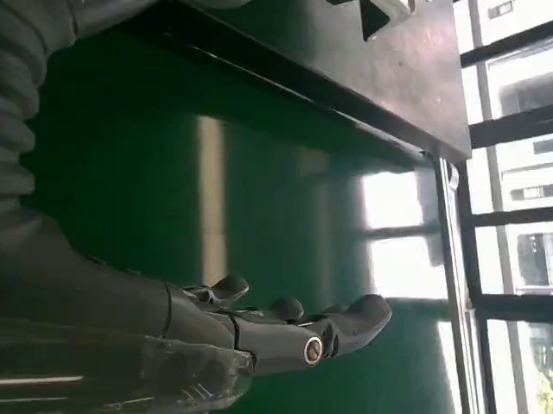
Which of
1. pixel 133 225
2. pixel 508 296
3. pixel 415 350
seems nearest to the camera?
pixel 133 225

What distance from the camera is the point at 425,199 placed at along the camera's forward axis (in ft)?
2.073

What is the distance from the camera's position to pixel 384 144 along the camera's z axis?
0.531 meters

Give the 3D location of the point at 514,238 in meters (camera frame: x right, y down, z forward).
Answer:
(1.544, 0.204, 2.350)

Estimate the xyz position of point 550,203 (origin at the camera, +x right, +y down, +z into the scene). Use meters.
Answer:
(1.725, -0.025, 2.268)

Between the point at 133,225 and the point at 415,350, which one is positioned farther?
the point at 415,350

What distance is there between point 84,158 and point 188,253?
9.2 cm

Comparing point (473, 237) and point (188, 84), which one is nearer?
point (188, 84)

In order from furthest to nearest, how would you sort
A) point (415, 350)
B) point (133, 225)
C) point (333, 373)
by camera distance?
point (415, 350), point (333, 373), point (133, 225)

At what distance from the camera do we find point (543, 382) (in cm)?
222.0

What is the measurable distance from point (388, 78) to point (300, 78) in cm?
14.9

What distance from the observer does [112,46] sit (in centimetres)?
24.1

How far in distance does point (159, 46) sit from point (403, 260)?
42.8 cm

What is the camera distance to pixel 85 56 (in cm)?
22.8

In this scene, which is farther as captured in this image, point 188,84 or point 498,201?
point 498,201

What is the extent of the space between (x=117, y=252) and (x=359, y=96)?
265 millimetres

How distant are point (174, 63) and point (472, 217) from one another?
264.2 centimetres

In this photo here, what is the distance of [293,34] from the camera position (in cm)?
29.8

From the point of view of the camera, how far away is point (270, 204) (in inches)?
13.29

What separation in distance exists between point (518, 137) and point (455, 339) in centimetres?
224.3

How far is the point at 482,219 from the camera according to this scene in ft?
8.085

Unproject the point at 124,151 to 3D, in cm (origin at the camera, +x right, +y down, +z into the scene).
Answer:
(-9.6, -3.5, 24.0)

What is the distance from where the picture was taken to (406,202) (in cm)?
56.9
